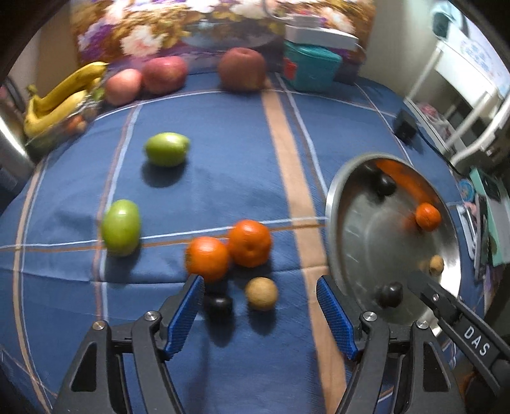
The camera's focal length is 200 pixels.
the brown round fruit near 261,293 span across	0.024 m
depth at the small dark fruit near 218,306	0.129 m
farther target (the teal box, the brown round fruit near 261,293)	The teal box
